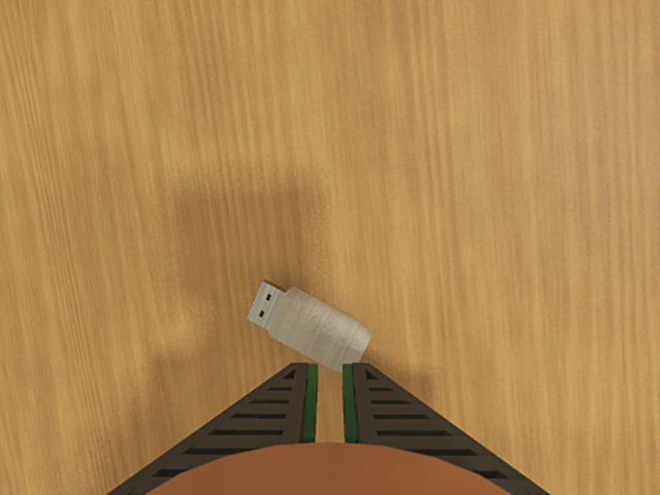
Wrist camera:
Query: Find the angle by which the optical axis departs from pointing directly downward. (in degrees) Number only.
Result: 16
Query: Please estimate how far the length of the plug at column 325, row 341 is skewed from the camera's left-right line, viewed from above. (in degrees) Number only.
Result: 24
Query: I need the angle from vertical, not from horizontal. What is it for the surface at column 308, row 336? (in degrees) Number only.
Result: 90
